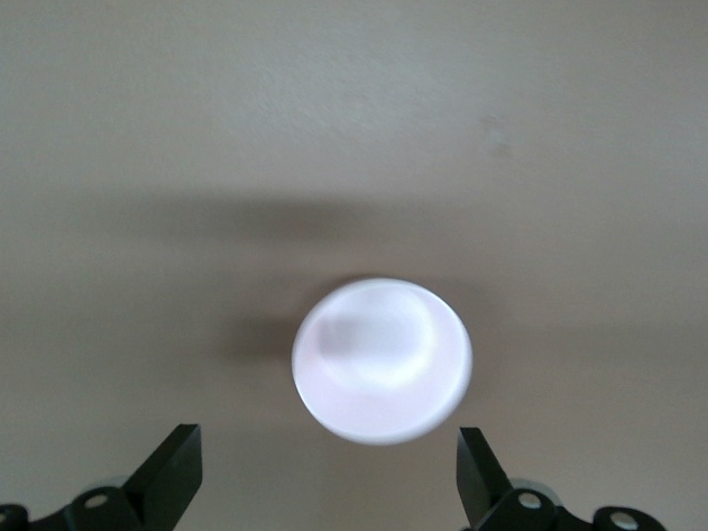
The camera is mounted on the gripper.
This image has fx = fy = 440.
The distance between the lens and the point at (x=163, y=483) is 12.1 centimetres.
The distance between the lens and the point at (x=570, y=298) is 34.5 centimetres.
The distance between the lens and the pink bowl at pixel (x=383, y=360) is 34.6 centimetres.
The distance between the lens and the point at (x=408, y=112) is 30.0 centimetres.
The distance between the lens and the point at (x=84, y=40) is 27.6 centimetres.
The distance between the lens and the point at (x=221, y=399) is 34.8 centimetres.
